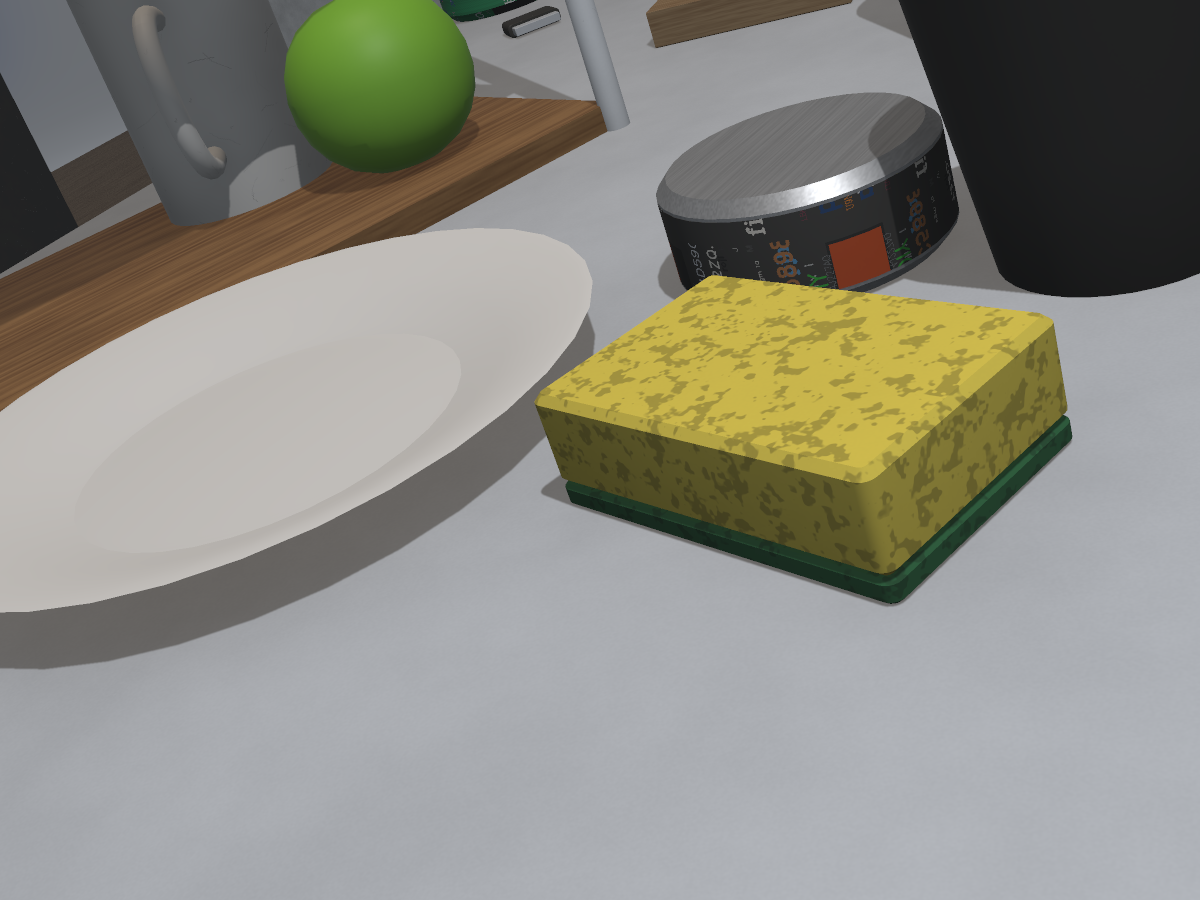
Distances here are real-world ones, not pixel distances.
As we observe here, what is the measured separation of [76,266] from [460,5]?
39.3 cm

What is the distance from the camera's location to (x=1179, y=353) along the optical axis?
1.029 feet

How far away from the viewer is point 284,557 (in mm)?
359

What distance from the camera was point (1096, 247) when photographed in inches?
13.34

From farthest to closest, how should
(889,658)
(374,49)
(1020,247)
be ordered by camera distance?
(374,49)
(1020,247)
(889,658)

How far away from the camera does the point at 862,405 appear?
274 millimetres

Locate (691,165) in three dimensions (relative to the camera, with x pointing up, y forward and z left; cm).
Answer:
(8.5, 42.0, -2.7)

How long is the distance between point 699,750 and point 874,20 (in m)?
0.47

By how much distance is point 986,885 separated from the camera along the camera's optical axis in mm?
204

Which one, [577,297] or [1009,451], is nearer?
[1009,451]

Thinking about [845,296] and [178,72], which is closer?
[845,296]

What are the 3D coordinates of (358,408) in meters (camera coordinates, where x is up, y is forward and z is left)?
(0.012, 0.418, 0.072)

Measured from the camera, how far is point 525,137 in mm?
599

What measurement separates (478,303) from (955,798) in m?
0.27

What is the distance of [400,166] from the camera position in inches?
23.57

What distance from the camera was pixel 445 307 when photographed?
0.46 metres

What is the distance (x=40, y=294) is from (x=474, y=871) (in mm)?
461
